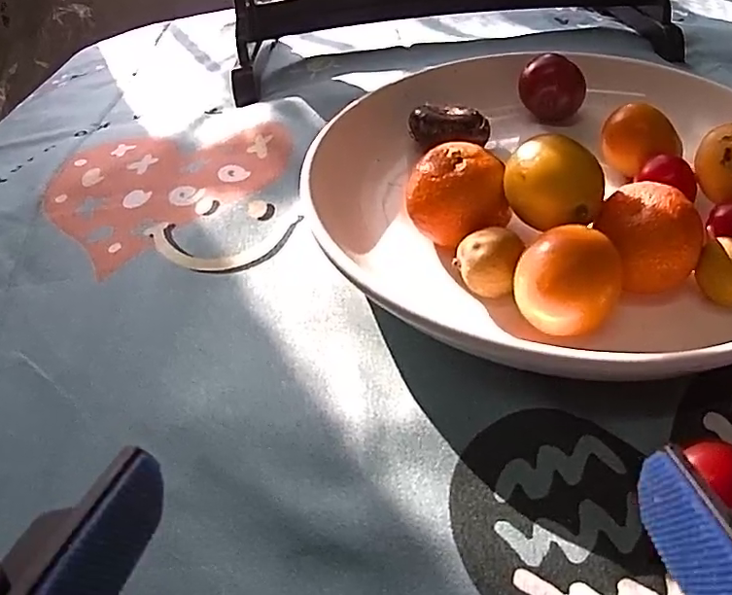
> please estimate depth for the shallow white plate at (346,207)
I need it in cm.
About 26.8 cm
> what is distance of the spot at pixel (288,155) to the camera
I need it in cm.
About 34.1 cm
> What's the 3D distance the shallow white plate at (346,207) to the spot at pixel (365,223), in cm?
About 1.1 cm
